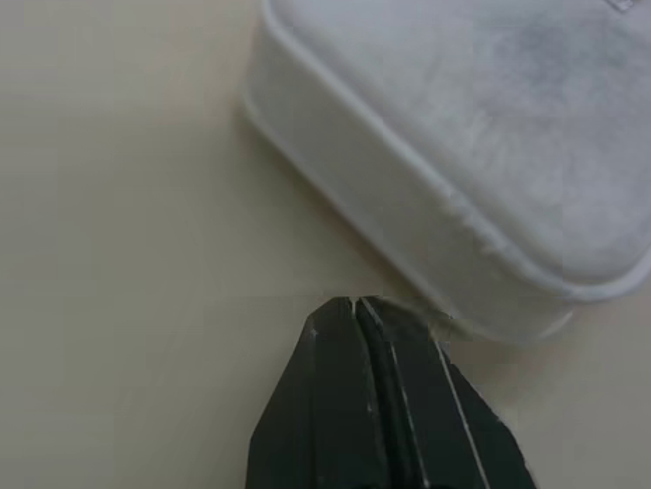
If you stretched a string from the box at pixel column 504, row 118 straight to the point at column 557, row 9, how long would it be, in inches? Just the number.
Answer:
1.4
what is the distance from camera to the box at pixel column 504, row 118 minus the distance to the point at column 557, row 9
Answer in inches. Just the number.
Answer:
-0.8
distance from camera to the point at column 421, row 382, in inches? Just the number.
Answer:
2.6
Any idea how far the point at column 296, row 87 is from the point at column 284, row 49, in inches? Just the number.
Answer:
0.3
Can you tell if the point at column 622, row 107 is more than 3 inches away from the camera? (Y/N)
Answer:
Y
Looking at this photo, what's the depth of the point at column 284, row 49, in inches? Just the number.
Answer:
3.9
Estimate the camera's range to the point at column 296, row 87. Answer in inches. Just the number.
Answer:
4.0
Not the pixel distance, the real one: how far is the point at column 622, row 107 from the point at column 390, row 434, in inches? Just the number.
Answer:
3.0
